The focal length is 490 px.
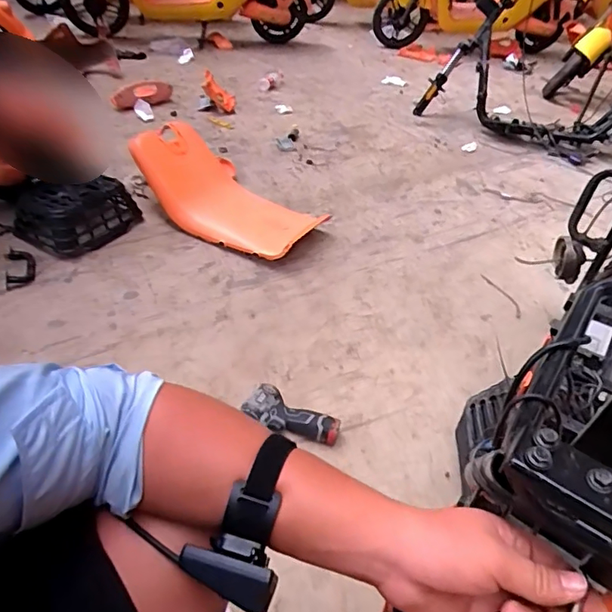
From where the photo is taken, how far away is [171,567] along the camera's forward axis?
1.266ft

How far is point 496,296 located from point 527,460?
1.33 metres

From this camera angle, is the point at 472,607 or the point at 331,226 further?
the point at 331,226

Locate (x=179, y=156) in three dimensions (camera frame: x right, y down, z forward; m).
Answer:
(-0.413, -0.489, 1.616)

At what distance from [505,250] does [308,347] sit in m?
0.93

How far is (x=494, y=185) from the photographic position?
87.99 inches

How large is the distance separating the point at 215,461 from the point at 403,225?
1594 mm

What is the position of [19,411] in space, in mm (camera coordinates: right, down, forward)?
(-173, 64, 297)

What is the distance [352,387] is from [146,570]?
87.5cm

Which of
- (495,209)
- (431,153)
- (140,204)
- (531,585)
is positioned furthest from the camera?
(431,153)

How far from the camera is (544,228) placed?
1974 millimetres

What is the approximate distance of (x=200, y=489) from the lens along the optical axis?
1.169 feet

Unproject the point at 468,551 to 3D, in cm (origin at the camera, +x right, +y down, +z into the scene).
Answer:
(10.6, 16.0, 32.2)

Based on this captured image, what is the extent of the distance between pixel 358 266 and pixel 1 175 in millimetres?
1091

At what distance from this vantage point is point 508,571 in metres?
0.32

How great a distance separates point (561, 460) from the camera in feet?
1.03

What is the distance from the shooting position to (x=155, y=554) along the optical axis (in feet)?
1.26

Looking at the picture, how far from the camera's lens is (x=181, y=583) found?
0.39m

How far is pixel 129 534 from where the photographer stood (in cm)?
38.1

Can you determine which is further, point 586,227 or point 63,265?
point 63,265

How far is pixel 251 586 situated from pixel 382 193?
182.4 centimetres

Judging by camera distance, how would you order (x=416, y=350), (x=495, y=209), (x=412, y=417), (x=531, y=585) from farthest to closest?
1. (x=495, y=209)
2. (x=416, y=350)
3. (x=412, y=417)
4. (x=531, y=585)

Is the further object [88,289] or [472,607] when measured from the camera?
[88,289]
